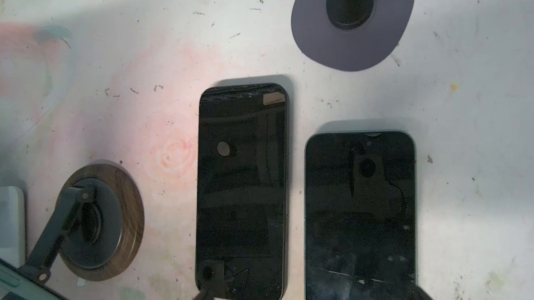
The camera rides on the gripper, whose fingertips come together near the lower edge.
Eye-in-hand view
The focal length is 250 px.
The cracked phone at x=241, y=193 within 0.21 m of the fingers' ends? (yes/no)
yes
Which way, and how far, should the hand shift sideways to be centered on the flat phone at x=360, y=219, in metres?
right by 0.036
In the approach direction, what's the distance between the fingertips and the flat phone at x=360, y=219, in metres? Leave out the unit.
0.066
